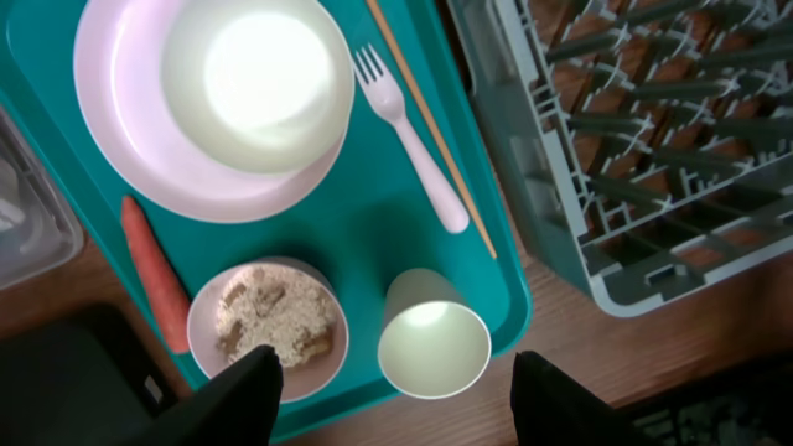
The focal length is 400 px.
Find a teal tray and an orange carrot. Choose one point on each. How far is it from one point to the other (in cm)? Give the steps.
Teal tray: at (362, 229), depth ≈ 33.2 cm
Orange carrot: at (169, 302), depth ≈ 31.3 cm
Difference across the image ≈ 16.0 cm
Depth difference = 33.2 - 31.3 = 1.9 cm
Total distance = √(difference across the image² + depth difference²) = √(16.0² + 1.9²) = 16.1 cm
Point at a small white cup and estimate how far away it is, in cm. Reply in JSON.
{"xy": [434, 348], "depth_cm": 30.0}
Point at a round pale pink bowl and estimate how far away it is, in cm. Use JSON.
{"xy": [310, 377], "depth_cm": 32.8}
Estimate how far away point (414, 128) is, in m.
0.311
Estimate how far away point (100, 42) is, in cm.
26.5
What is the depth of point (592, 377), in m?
0.394
